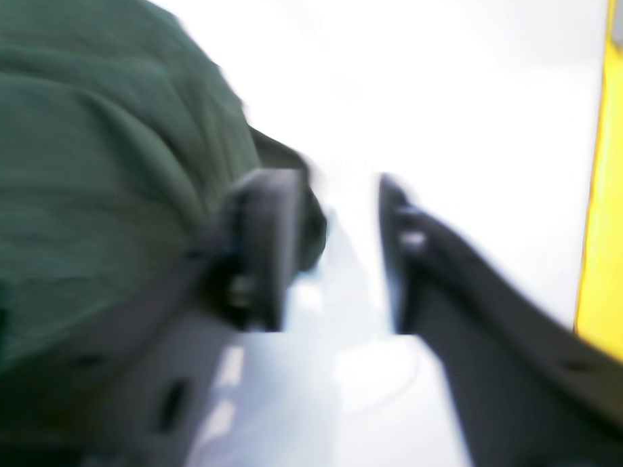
Which one's nearer, the spot at pixel x=93, y=33 or the spot at pixel x=373, y=330? -> the spot at pixel x=93, y=33
From this vantage point, how far off is the spot at pixel x=163, y=97? -> 22 centimeters
Judging from the image, how far is the spot at pixel x=424, y=80 from the spot at pixel x=93, y=33? -> 20 centimeters
